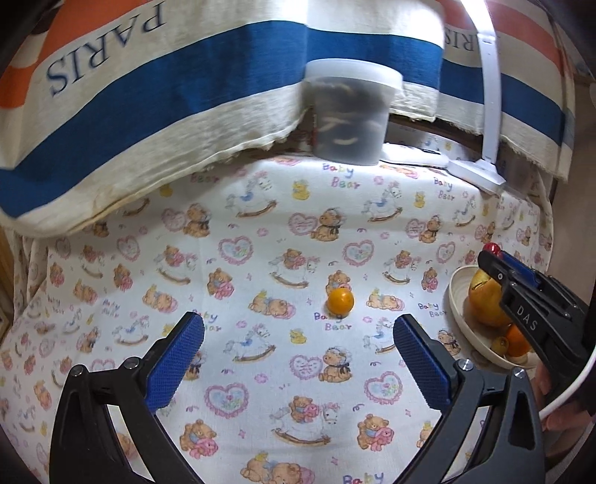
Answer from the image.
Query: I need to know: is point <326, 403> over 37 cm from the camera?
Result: No
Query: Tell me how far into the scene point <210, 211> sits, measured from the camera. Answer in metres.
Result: That's 0.210 m.
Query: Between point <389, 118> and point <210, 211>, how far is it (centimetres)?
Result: Looks like 28.9 cm.
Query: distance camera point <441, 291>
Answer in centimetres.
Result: It's roughly 26.7 cm from the lens.
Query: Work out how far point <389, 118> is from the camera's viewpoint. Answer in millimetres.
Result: Around 290 mm.
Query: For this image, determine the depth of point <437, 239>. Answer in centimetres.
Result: The depth is 25.2 cm.
